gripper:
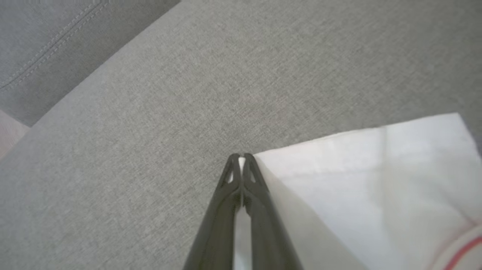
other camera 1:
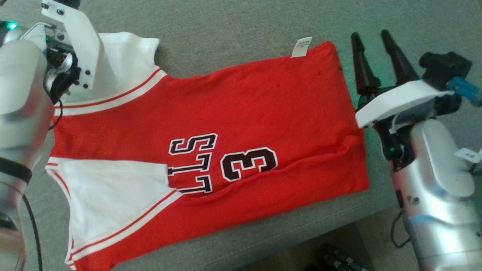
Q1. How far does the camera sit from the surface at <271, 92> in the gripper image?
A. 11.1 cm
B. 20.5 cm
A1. A.

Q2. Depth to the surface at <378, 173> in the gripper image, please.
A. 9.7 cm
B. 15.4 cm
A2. A.

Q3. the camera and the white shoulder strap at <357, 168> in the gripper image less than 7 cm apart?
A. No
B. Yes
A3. A.

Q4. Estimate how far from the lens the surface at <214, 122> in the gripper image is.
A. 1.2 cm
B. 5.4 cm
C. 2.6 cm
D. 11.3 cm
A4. D.

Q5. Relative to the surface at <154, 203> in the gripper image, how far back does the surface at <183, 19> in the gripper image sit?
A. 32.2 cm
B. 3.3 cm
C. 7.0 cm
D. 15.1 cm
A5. B.

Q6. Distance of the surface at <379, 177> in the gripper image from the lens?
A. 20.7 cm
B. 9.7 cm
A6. B.

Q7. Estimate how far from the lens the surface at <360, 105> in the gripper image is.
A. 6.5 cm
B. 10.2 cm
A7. B.

